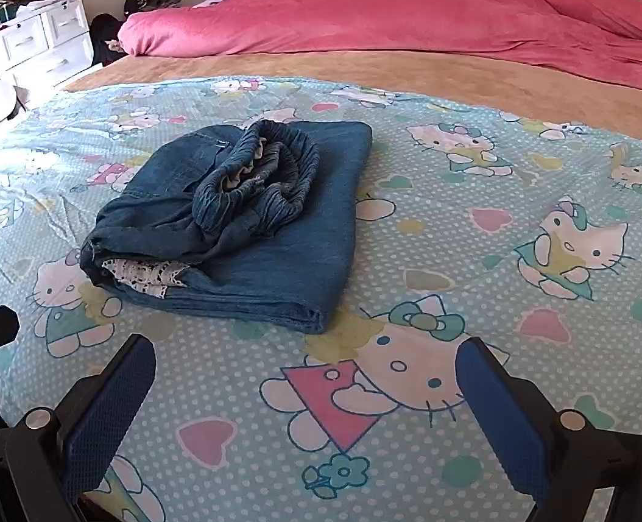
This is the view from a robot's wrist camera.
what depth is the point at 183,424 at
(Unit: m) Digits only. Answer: 0.173
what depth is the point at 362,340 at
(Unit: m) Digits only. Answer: 0.200
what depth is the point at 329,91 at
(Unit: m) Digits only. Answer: 0.487
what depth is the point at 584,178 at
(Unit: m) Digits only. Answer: 0.292
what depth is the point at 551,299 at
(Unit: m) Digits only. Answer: 0.209
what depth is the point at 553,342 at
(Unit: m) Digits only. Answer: 0.184
